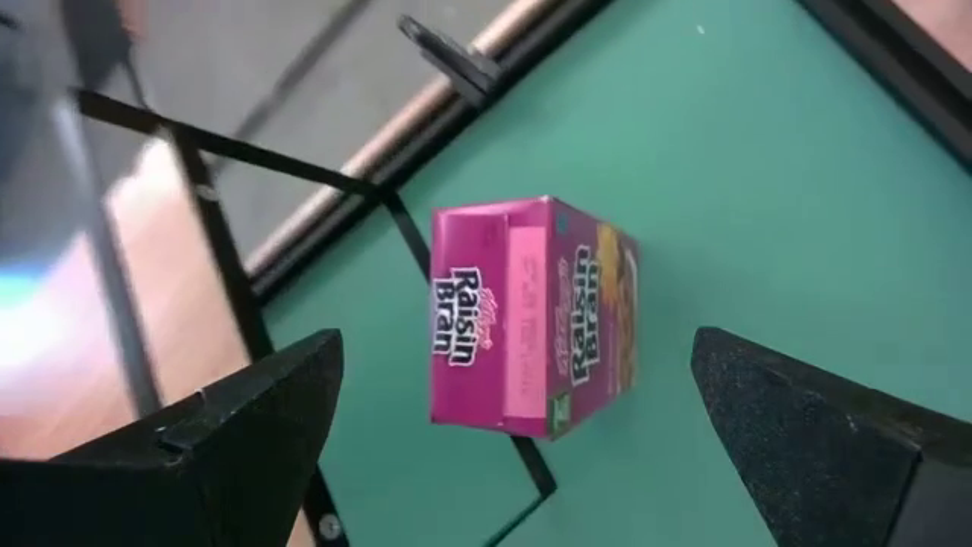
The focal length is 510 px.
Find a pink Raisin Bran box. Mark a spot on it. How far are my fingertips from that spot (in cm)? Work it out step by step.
Where the fingertips would meet: at (546, 354), depth: about 10.9 cm
Pink Raisin Bran box: at (524, 315), depth: about 14.2 cm
Forward = object depth - fingertip depth = 14.2 - 10.9 = 3.3 cm
Right of the fingertips: about -0.3 cm
Down from the fingertips: about -0.5 cm
Distance = sqrt(forward^2 + right^2 + down^2) = sqrt(3.3^2 + (-0.3)^2 + (-0.5)^2) = 3.4 cm
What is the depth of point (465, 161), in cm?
32.0
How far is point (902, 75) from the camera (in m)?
0.199
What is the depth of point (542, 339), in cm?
13.9
